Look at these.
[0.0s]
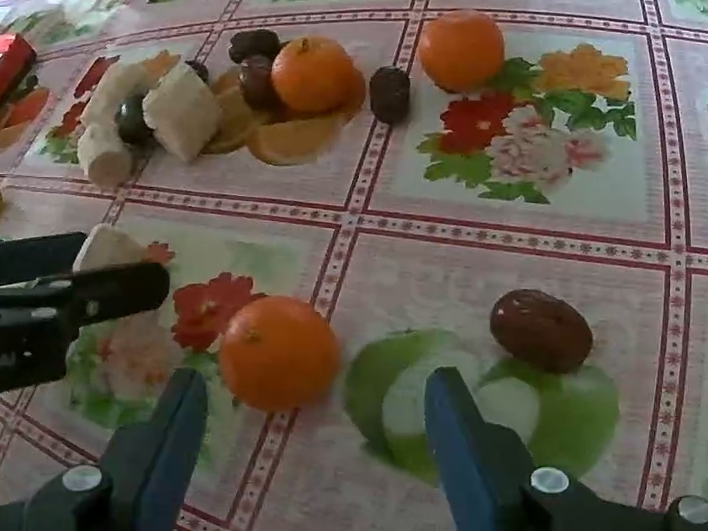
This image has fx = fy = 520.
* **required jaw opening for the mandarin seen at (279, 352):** 37 millimetres
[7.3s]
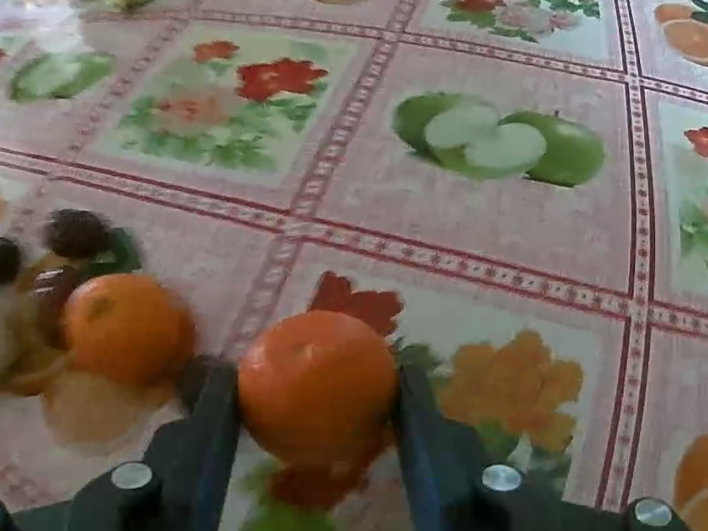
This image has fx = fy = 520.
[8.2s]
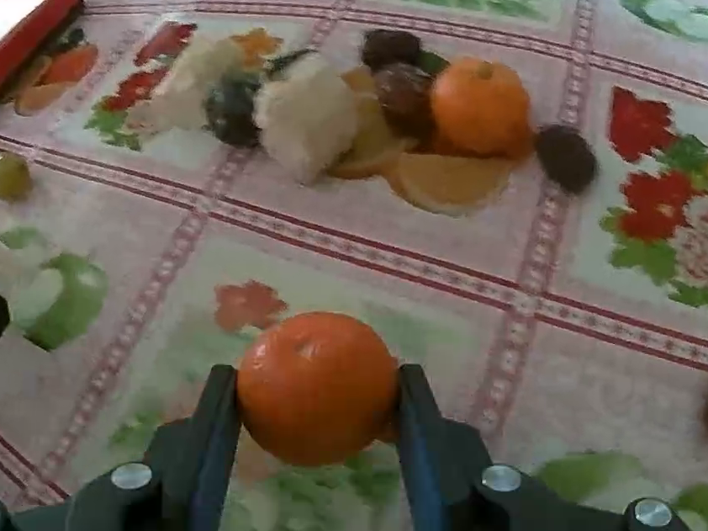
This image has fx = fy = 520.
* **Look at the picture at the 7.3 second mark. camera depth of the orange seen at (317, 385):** 98 millimetres
